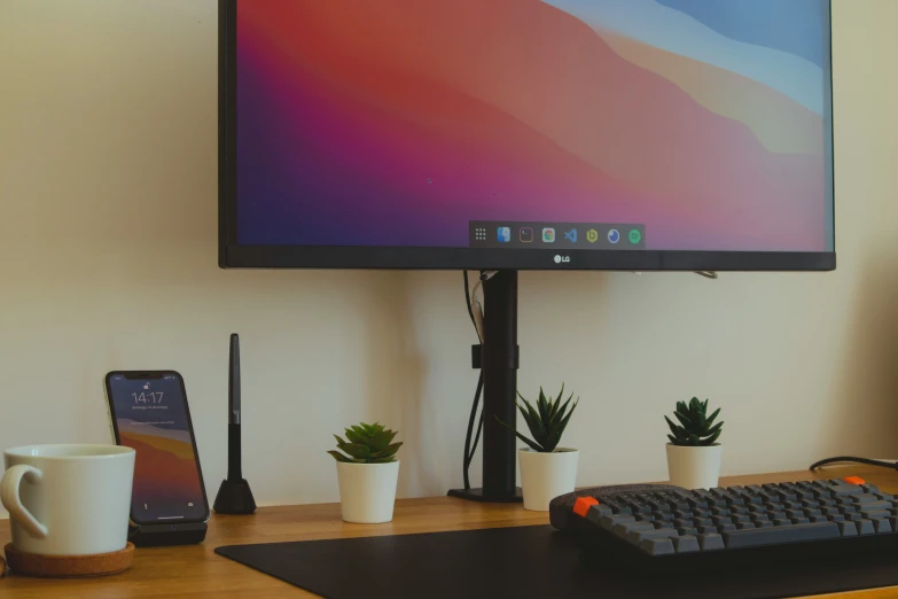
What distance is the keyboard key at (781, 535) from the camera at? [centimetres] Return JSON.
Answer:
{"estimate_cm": 125.3}
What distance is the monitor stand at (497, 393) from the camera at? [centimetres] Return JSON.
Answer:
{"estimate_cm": 159.7}
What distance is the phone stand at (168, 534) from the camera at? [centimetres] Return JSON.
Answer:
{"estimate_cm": 133.0}
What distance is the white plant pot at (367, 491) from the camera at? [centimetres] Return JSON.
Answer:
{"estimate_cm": 144.4}
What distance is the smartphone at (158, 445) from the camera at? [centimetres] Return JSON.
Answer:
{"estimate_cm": 139.2}
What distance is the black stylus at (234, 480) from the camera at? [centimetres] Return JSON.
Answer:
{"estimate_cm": 150.3}
